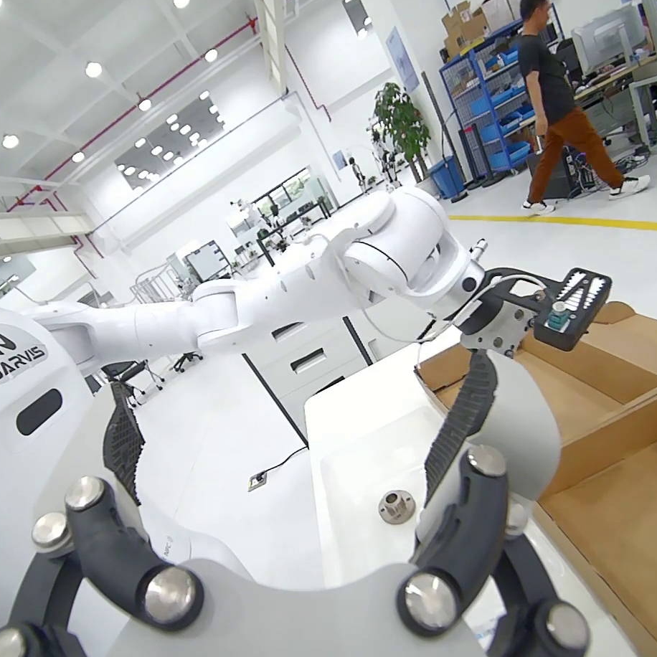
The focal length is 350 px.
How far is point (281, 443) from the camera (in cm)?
215.0
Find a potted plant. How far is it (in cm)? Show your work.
Location: (403, 122)
Opposite edges: (391, 140), (422, 120)
Apparent size = √((422 − 391)² + (140 − 120)²) = 37 px
Real size ≈ 43.8 cm
Distance = focal length × real size ÷ apparent size = 350 × 43.8 ÷ 37 = 414.3 cm
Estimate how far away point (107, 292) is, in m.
6.42
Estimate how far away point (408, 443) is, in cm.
62.7
